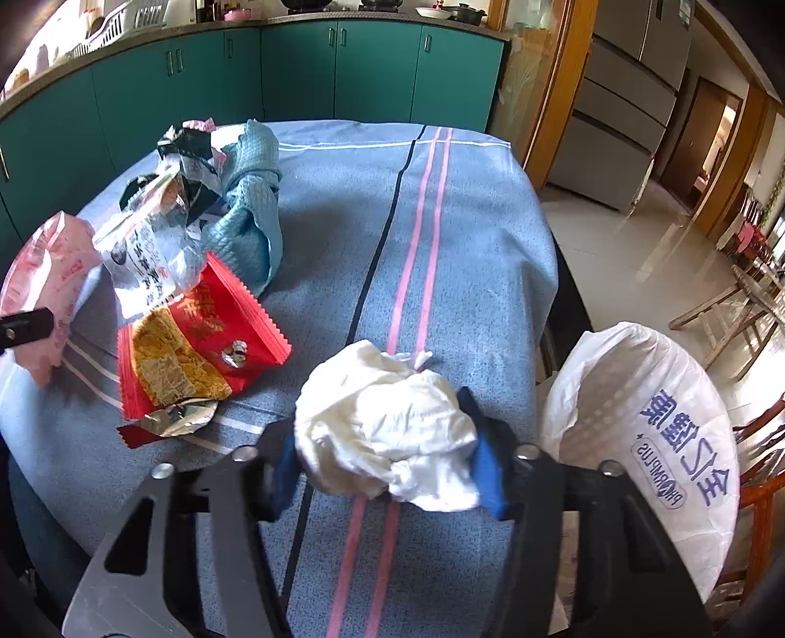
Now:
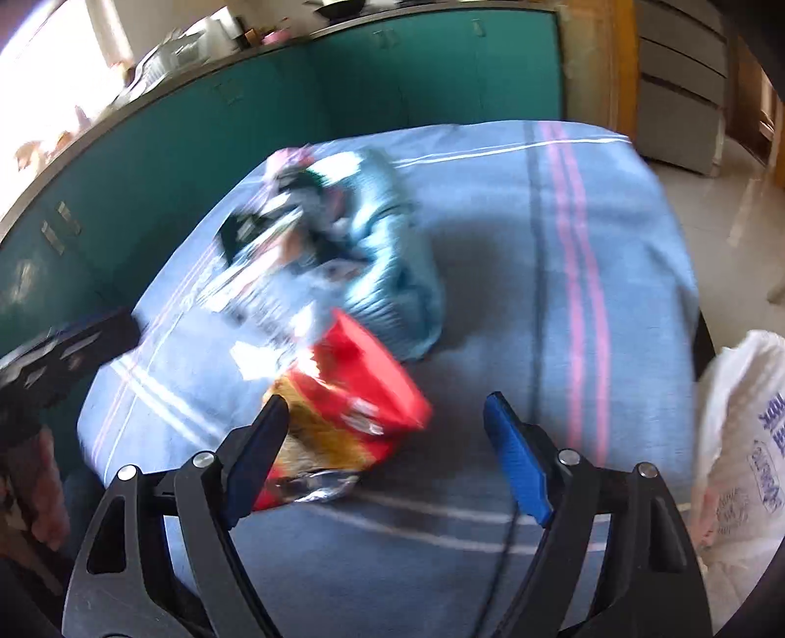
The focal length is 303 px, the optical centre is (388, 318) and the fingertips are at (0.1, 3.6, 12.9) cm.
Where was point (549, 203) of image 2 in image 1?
[413, 188]
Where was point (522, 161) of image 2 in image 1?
[402, 154]
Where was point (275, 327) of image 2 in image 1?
[147, 267]
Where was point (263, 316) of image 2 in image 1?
[138, 257]
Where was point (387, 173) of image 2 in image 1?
[262, 144]
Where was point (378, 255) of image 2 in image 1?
[231, 206]
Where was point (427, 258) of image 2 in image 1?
[271, 211]
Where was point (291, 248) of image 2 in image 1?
[166, 199]
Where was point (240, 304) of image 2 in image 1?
[122, 246]
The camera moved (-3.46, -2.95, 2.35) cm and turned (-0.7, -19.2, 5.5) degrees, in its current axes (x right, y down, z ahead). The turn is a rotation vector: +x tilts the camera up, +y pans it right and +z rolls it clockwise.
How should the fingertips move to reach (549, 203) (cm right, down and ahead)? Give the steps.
Match in image 1: (413, 188)
Lens distortion: too large to triangulate
Estimated depth ≈ 18.9 cm
Right of the camera ≈ 11.9 cm
Down from the camera ≈ -8.4 cm
From the fingertips = (right, down, depth) - fingertips = (11.9, -8.4, 18.9) - (0.1, 3.6, 12.9) = (11.8, -12.0, 6.0) cm
Between the fingers? no
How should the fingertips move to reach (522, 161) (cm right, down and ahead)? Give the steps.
Match in image 1: (402, 154)
Lens distortion: too large to triangulate
Estimated depth ≈ 22.4 cm
Right of the camera ≈ 11.9 cm
Down from the camera ≈ -13.9 cm
From the fingertips = (right, down, depth) - fingertips = (11.9, -13.9, 22.4) - (0.1, 3.6, 12.9) = (11.8, -17.5, 9.5) cm
Between the fingers? no
